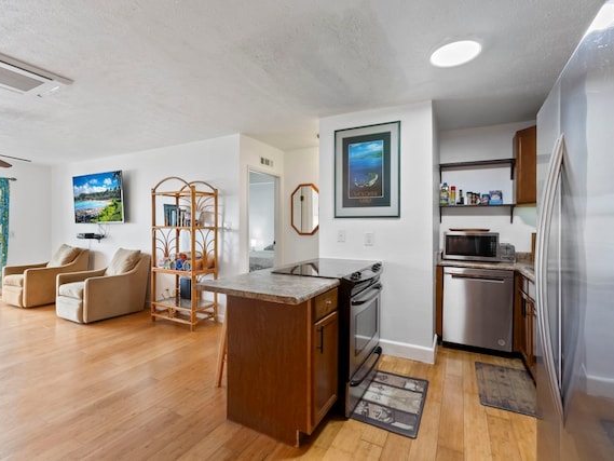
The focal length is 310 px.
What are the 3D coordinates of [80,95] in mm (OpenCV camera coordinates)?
(-1975, -1175, 2644)

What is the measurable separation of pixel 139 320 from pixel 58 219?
11.1 feet

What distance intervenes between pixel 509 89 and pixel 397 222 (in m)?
1.42

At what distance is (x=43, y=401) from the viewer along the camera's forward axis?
216cm

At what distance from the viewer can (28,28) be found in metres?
1.72

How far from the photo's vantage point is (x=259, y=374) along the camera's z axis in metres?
1.81

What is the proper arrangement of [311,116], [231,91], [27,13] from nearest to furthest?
[27,13], [231,91], [311,116]

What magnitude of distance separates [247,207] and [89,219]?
10.5 ft

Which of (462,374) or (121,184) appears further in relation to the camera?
(121,184)

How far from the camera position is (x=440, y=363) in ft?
9.28

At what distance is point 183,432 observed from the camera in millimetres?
1852

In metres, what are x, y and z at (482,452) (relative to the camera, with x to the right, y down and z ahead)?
(0.98, 1.24, 1.72)

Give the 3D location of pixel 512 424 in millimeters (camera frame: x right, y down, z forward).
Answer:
(1299, 1232, 1970)

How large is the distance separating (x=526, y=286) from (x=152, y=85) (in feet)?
11.6

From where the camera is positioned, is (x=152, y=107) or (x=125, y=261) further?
(x=125, y=261)

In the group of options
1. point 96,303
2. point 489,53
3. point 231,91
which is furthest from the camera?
point 96,303

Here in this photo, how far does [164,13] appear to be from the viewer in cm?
161

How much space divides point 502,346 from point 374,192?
6.12 feet

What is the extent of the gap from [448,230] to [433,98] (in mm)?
1549

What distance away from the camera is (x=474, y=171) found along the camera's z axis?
3.58 m

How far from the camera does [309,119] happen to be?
10.7 ft

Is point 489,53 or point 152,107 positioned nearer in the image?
point 489,53

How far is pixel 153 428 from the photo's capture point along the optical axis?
6.20ft
